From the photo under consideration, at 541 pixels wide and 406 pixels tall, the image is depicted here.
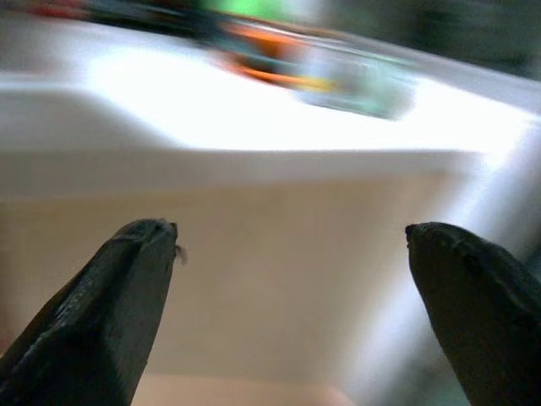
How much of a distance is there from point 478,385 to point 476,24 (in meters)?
1.248

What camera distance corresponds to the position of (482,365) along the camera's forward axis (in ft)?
0.228

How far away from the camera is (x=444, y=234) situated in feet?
0.281

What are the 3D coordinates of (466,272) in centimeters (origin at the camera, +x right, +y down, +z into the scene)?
(4.2, 1.6, 7.4)

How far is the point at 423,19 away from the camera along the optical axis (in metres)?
1.007

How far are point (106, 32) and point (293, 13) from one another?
0.463 meters

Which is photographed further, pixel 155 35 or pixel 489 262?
pixel 155 35

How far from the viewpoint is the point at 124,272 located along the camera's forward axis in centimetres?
7.0

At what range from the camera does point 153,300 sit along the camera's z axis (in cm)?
8.7

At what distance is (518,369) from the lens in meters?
0.062

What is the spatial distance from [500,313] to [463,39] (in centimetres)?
123.3

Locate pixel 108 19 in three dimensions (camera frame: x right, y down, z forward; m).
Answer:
(-0.417, -0.462, 0.876)

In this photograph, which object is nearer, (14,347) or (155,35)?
(14,347)

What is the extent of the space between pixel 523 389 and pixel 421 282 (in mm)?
34

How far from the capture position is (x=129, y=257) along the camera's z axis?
0.073m

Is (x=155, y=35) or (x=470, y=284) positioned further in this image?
(x=155, y=35)

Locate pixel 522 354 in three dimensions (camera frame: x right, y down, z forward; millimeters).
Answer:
(45, 28, 61)

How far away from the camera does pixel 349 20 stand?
980 millimetres

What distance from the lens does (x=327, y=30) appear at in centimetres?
91.6
